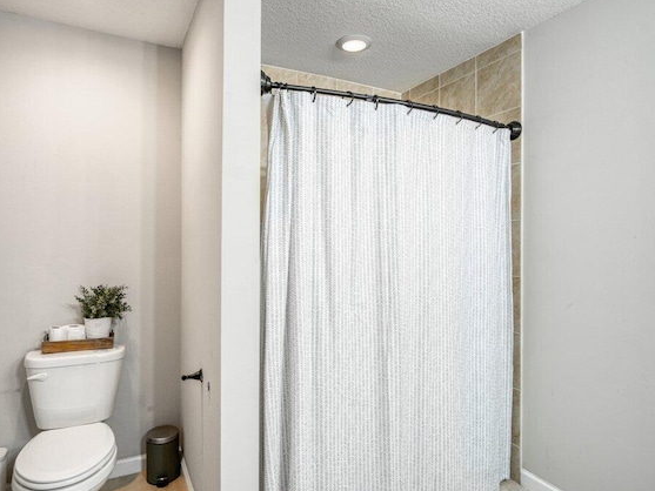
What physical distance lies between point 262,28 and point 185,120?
2.09ft

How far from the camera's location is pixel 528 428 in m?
2.11

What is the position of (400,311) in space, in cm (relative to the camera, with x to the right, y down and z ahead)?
(31, 29, 174)

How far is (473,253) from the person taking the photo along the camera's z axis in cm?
197

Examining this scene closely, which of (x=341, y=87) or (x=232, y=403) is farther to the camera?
(x=341, y=87)

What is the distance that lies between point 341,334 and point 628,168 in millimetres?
1375

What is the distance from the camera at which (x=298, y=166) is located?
5.14ft

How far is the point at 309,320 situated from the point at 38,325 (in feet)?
4.88

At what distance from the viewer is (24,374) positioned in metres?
1.98

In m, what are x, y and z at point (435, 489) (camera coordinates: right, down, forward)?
(0.48, 1.09, 1.82)

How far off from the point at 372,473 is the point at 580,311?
3.90 feet

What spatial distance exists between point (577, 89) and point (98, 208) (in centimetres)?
247

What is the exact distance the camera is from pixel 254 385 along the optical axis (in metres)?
1.45

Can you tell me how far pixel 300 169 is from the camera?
1565 mm

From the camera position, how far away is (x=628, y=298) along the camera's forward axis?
1703 millimetres

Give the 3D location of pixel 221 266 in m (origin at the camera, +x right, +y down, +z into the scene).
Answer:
(-0.37, 0.07, 1.40)

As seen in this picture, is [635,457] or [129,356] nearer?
[635,457]

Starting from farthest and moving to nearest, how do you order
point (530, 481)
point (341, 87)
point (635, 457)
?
point (341, 87), point (530, 481), point (635, 457)

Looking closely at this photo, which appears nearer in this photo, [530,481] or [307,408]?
[307,408]

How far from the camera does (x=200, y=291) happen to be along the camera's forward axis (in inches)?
70.4

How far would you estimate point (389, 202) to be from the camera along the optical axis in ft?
5.71

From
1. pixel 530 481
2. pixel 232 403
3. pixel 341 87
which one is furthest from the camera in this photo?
pixel 341 87

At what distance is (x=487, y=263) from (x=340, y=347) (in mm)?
900
